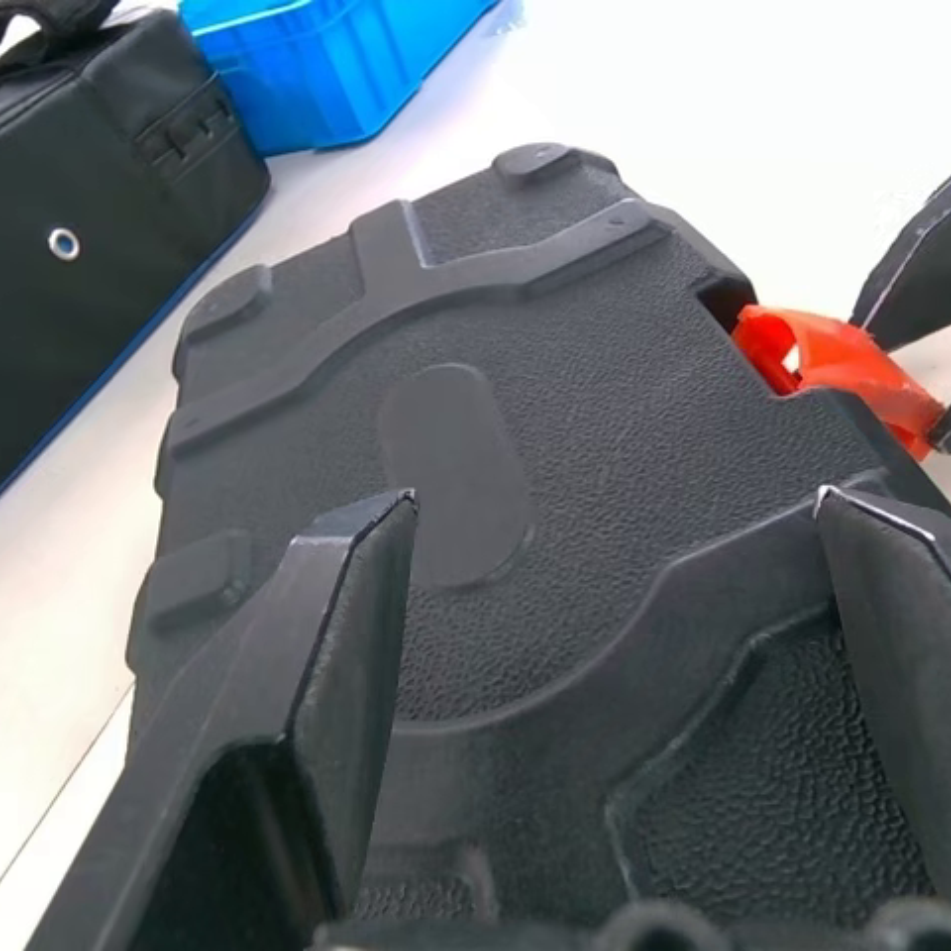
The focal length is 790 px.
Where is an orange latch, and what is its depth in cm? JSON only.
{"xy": [825, 365], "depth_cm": 14.4}
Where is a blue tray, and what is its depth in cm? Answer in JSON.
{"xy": [339, 62], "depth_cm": 44.0}
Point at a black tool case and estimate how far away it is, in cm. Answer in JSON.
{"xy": [516, 498], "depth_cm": 13.4}
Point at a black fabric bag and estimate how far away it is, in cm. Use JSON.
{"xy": [40, 197], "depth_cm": 32.7}
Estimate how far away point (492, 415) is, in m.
0.150
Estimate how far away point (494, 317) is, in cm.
17.0
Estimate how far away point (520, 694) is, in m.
0.113
